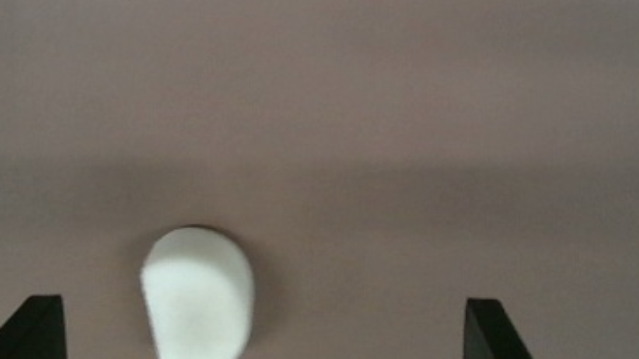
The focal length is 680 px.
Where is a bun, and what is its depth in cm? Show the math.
Pixel: (202, 303)
Endpoints: (148, 314), (254, 289)
Span in pixels = sqrt((254 - 148)^2 + (314 - 289)^2) = 109 px
True span ≈ 4.9 cm
Depth = focal length * true span / span in pixels = 680 * 4.9 / 109 = 30.6 cm
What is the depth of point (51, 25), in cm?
30.5
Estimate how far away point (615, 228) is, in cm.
32.2
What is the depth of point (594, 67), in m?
0.305
